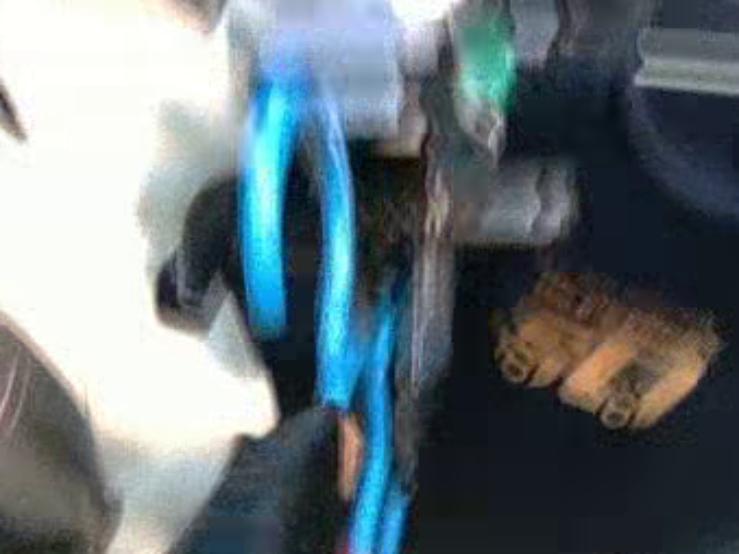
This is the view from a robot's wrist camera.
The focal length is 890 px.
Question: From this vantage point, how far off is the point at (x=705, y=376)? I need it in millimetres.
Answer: 458 millimetres.

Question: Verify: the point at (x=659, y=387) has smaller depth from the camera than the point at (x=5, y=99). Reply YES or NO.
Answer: YES.

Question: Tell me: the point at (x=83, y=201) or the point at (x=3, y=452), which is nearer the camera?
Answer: The point at (x=3, y=452).

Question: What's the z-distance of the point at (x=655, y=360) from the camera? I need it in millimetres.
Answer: 462 millimetres.

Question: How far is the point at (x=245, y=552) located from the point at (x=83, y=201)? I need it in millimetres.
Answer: 1091 millimetres.

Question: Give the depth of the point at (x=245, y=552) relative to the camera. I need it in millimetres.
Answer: 78 millimetres.

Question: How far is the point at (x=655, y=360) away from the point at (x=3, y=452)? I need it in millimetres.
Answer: 376 millimetres.

